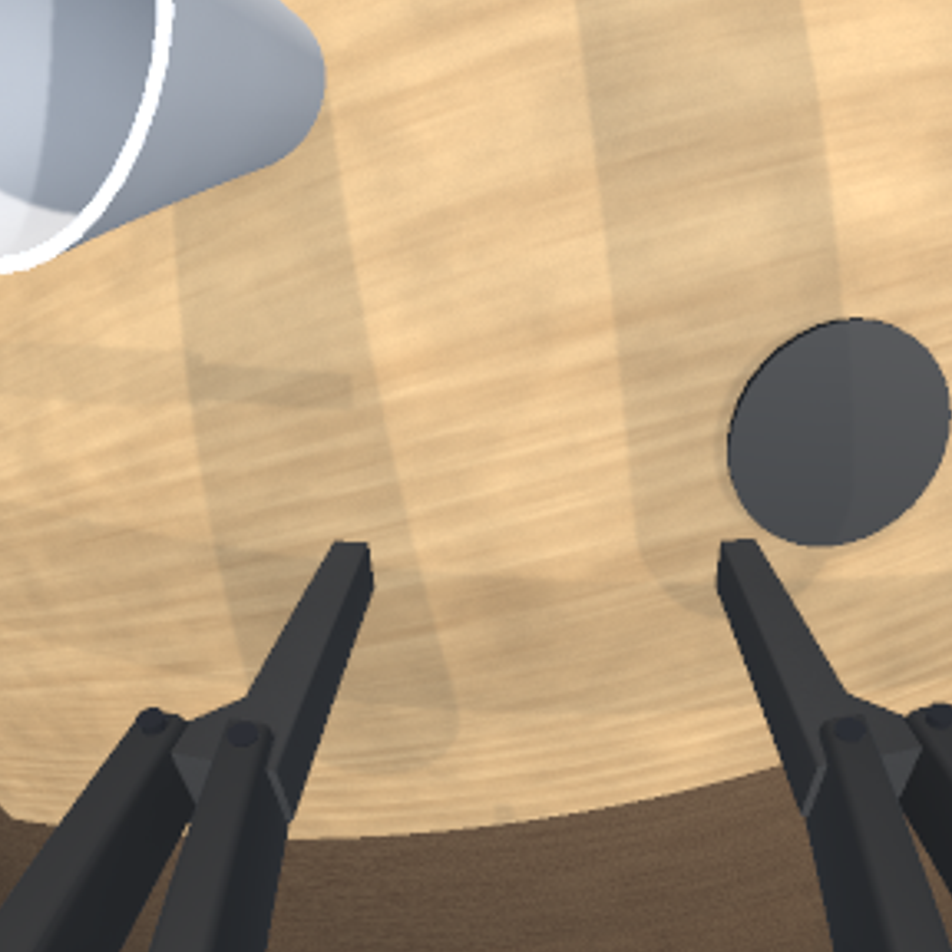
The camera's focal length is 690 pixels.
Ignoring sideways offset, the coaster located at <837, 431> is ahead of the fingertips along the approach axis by 87 mm.
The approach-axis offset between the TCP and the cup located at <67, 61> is 37 mm.
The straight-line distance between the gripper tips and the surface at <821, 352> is 127 mm.
